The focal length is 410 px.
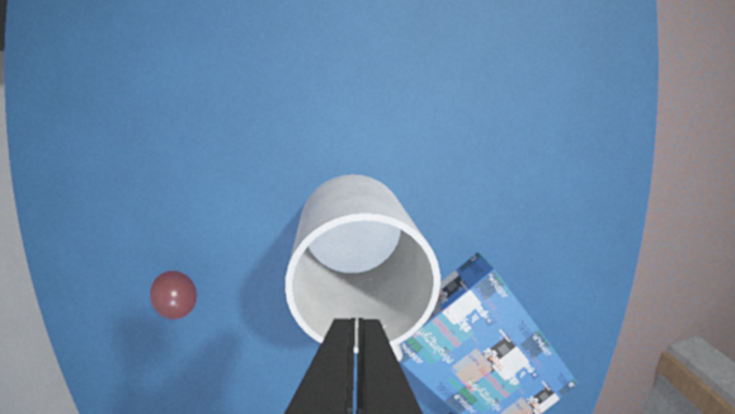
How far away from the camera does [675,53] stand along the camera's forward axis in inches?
40.83

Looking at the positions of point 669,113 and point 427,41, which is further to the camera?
point 669,113

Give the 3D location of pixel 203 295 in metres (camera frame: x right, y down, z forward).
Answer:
(-0.133, 0.072, 0.306)

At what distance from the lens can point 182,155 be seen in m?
0.278

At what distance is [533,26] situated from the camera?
276 millimetres

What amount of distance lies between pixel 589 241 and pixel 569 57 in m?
0.162

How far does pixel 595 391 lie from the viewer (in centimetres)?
37.9

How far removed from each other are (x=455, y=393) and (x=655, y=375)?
173.1 cm

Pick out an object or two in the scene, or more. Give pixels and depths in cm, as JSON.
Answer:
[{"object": "mug", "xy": [361, 262], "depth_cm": 30.6}, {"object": "ball", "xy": [173, 295], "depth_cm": 26.7}, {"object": "box", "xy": [485, 352], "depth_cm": 30.0}]

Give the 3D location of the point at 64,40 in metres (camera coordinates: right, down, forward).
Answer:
(-0.244, -0.133, 0.243)

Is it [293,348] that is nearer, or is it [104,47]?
[104,47]

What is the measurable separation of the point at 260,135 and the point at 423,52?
0.429 ft

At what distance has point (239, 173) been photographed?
28.5cm

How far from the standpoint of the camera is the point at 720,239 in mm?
1247

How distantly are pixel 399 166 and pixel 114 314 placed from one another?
277 mm

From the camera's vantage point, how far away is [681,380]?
1207mm

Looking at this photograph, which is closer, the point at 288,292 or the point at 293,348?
the point at 288,292

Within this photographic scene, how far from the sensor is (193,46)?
0.259m
